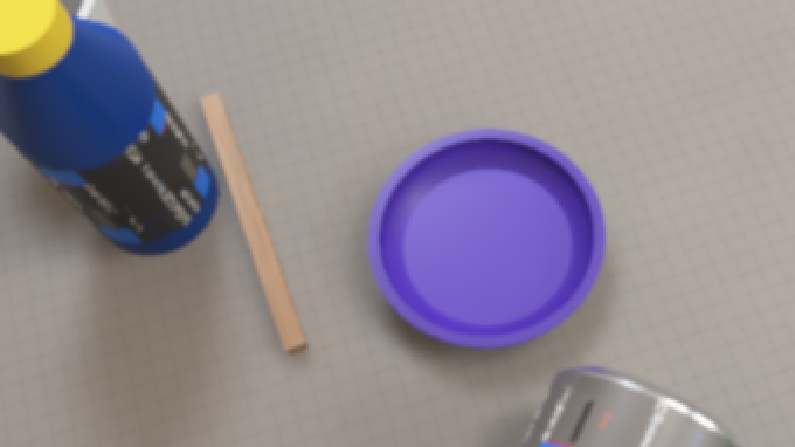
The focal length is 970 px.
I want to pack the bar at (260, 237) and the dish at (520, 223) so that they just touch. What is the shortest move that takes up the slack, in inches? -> 1.4 inches.
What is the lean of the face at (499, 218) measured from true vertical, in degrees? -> 90°.
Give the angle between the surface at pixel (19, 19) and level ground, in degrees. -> 0°.
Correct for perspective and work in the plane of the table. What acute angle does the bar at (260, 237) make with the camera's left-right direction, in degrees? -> 70°.
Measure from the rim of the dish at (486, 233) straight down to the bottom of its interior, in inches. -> 0.5 inches.
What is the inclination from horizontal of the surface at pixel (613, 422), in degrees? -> 17°.
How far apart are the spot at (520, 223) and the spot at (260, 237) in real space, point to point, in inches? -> 4.4 inches.
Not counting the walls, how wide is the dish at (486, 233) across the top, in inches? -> 3.5 inches.
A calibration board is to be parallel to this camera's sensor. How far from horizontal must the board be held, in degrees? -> 25°.
